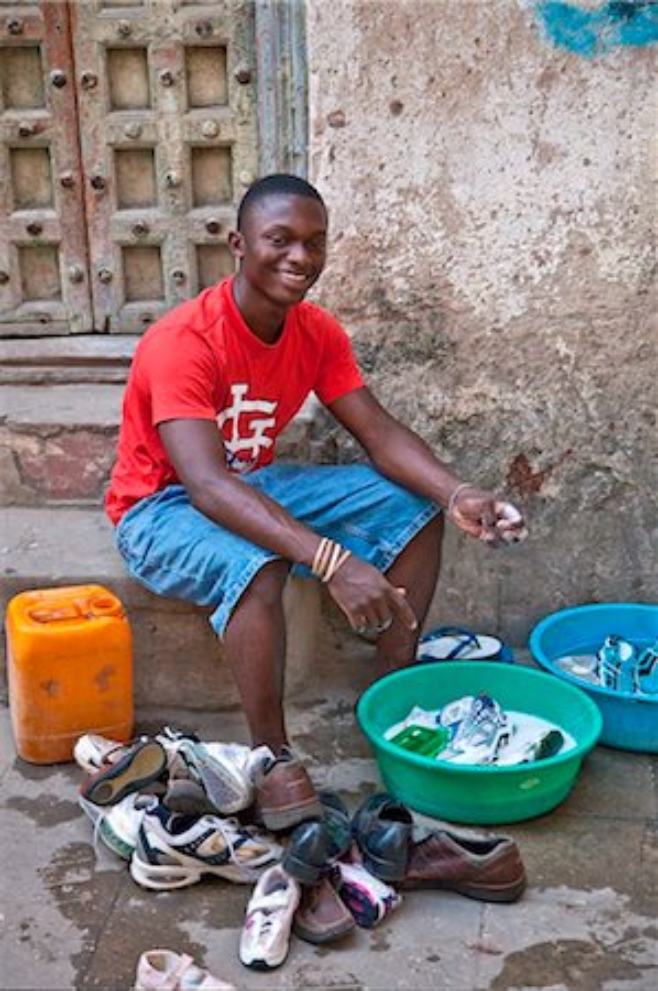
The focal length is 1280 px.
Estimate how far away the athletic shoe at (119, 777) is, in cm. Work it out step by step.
Edge pixels: (80, 792), (167, 757)
Actual size across the line of sight ≈ 20.0 cm
Size in the image = √((167 − 80)² + (792 − 757)²) = 94 px
Distance = focal length × actual size ÷ size in the image = 1280 × 20.0 ÷ 94 = 272.3 cm
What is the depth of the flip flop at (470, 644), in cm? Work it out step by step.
Edge pixels: (417, 651), (510, 650)
Actual size across the line of sight ≈ 25.1 cm
Size in the image = √((510 − 417)² + (651 − 650)²) = 93 px
Distance = focal length × actual size ÷ size in the image = 1280 × 25.1 ÷ 93 = 345.5 cm
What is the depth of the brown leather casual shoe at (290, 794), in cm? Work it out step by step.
Edge pixels: (286, 748), (286, 831)
Actual size across the line of sight ≈ 16.7 cm
Size in the image = 831 − 748 = 83 px
Distance = focal length × actual size ÷ size in the image = 1280 × 16.7 ÷ 83 = 257.5 cm
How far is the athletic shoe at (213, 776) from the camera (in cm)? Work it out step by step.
Edge pixels: (176, 753), (251, 753)
Actual size across the line of sight ≈ 15.8 cm
Size in the image = 251 − 176 = 75 px
Distance = focal length × actual size ÷ size in the image = 1280 × 15.8 ÷ 75 = 269.7 cm
